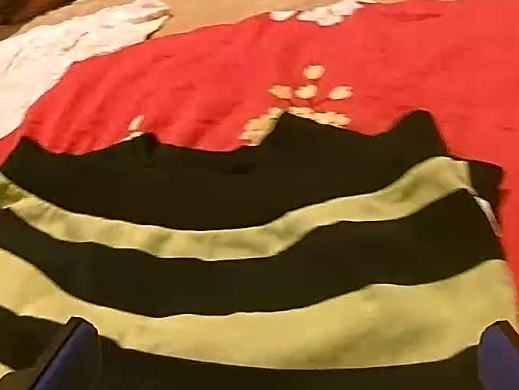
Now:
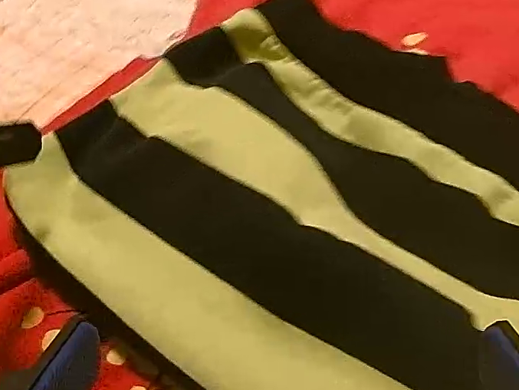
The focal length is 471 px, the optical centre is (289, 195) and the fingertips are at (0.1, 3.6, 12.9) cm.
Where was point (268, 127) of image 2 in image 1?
[7, 256]
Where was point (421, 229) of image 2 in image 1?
[109, 287]
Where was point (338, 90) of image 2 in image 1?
[57, 205]
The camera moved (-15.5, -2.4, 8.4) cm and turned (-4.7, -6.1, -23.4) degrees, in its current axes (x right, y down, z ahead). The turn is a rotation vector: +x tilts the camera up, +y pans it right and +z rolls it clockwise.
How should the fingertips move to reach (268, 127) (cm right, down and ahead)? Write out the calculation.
Match in image 1: (7, 256)
Lens distortion: too large to triangulate
Depth ≈ 22.5 cm
Right of the camera = (x − centre x) × depth ÷ focal length = (268 − 289) × 22.5 ÷ 471 = -1.0 cm
Down from the camera = (y − centre y) × depth ÷ focal length = (127 − 195) × 22.5 ÷ 471 = -3.2 cm
From the fingertips = (right, down, depth) − fingertips = (-1.0, -3.2, 22.5) − (0.1, 3.6, 12.9) = (-1.1, -6.8, 9.6) cm
Would the fingertips close on that exact spot? no
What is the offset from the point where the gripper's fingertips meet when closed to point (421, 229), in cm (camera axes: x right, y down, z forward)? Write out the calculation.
Match in image 1: (109, 287)
Lens distortion: too large to triangulate
Depth ≈ 21.1 cm
Right of the camera ≈ 6.1 cm
Down from the camera ≈ 1.6 cm
From the fingertips = (right, down, depth) − fingertips = (6.1, 1.6, 21.1) − (0.1, 3.6, 12.9) = (6.0, -2.0, 8.2) cm
Would the fingertips close on that exact spot? no
